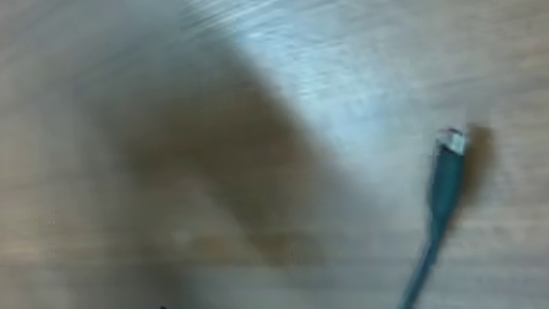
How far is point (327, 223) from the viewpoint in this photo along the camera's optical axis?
0.24m

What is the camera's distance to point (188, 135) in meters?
0.28

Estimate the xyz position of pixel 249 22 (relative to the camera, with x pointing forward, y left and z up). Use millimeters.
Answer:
(251, 11, 58)

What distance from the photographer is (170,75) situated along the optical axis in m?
0.28

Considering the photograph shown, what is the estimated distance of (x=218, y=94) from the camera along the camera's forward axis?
26.7 cm

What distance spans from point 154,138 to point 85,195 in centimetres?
7.3

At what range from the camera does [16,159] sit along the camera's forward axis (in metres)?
0.38

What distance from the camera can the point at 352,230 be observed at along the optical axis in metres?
0.23

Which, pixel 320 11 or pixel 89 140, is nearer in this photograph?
pixel 320 11

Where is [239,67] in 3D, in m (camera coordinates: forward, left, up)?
(0.257, 0.016, 0.039)

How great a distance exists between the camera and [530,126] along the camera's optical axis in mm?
187

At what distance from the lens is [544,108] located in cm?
18.3

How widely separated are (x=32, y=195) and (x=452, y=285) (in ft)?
0.91

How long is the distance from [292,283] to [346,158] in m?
0.06

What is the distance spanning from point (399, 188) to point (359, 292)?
0.05m

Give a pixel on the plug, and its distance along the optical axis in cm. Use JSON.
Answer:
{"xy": [451, 152], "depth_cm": 20.1}

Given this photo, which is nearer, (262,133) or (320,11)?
(320,11)

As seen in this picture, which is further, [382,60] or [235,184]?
[235,184]
